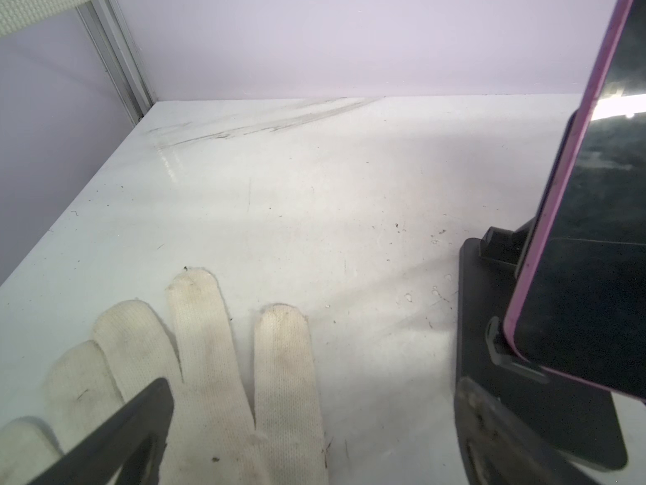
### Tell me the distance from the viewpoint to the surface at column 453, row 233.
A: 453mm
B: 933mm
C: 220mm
C: 220mm

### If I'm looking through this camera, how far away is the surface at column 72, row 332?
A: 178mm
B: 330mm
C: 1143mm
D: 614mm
A: 178mm

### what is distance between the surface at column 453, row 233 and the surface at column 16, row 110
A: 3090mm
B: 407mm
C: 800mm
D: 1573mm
B: 407mm

